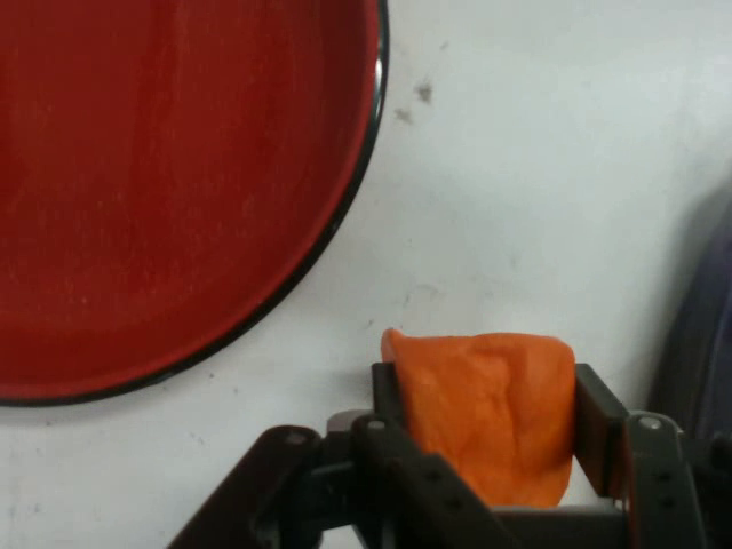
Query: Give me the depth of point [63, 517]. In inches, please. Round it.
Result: 10 inches
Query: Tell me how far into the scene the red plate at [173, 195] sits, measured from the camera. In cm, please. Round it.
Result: 26 centimeters
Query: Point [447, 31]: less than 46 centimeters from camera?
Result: yes
